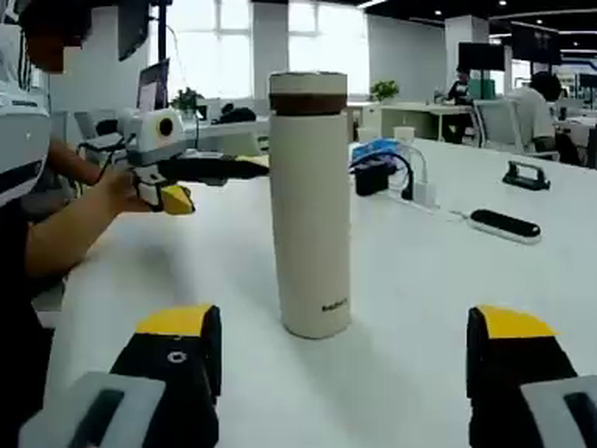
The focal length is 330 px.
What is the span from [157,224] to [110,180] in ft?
0.560

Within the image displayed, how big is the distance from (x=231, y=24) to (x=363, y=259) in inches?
191.13

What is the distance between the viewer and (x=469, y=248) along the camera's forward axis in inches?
16.10

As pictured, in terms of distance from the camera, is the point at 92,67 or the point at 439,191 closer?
the point at 439,191

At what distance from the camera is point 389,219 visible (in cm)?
53.7

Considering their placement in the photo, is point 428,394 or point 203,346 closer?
point 203,346

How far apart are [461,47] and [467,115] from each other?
0.962 meters

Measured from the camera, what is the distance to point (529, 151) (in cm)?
178.6

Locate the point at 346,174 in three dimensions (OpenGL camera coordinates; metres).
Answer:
(0.036, 0.037, -0.241)

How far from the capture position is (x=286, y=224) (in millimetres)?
249

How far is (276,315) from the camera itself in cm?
32.7

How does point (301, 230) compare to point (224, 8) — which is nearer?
point (301, 230)

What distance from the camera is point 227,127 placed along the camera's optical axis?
7.486ft

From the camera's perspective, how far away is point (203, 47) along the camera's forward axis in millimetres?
4069

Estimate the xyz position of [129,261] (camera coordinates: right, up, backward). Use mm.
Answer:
(-247, -63, -434)

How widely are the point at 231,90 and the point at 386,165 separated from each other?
4354mm

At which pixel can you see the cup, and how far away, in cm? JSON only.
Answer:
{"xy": [312, 205], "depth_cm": 23.6}

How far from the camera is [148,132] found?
14.42 inches
